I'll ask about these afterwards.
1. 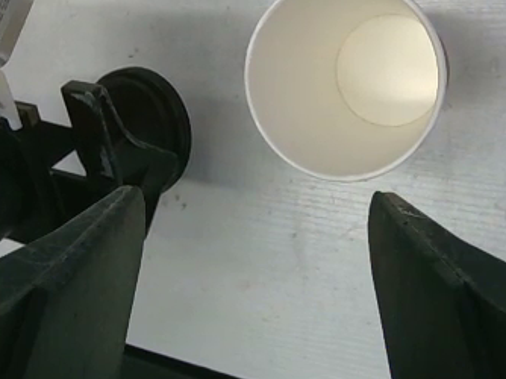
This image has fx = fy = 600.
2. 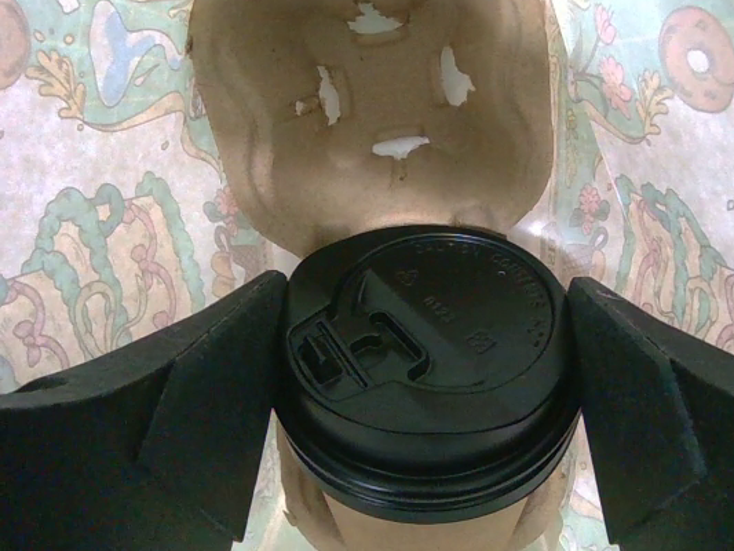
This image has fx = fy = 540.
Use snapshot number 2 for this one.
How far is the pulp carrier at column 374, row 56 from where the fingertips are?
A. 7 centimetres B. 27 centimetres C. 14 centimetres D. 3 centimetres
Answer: A.
